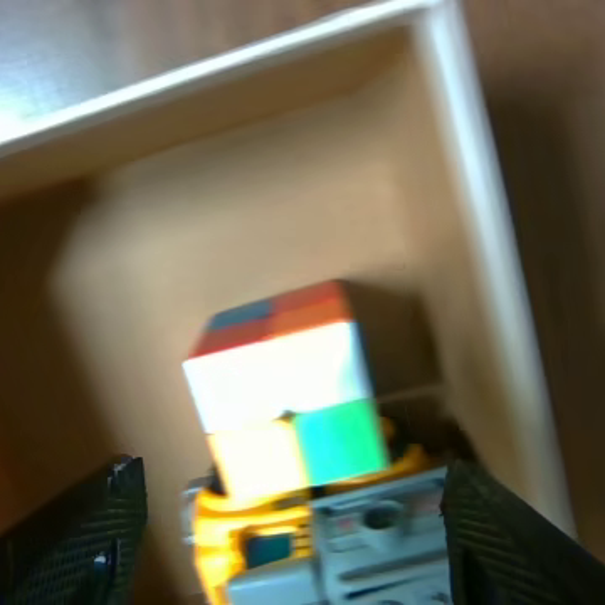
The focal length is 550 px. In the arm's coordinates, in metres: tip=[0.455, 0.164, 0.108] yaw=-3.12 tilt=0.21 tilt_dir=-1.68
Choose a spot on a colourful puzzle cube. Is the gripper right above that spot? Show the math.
Colourful puzzle cube: at (274, 367)
Going straight down, the gripper lands at: (285, 362)
Offset right in the image ≈ -0.003 m
Offset up in the image ≈ -0.001 m
Image right, in the arm's axes = (cos(yaw), sin(yaw)) = (cos(-3.12), sin(-3.12)) = (-1.000, -0.022)
Image up, in the arm's axes = (-sin(yaw), cos(yaw)) = (0.022, -1.000)
Move = offset right × image right + offset up × image up = -0.003 × (-1.000, -0.022) + (-0.001) × (0.022, -1.000) = (0.003, 0.001) m
Target = tip + move = (0.455, 0.164) + (0.003, 0.001) = (0.458, 0.165) m
Length of the move = √(0.003² + 0.001²) = 0.003 m
Lined up (within 0.02 m)? 0.003 < 0.02, so yes
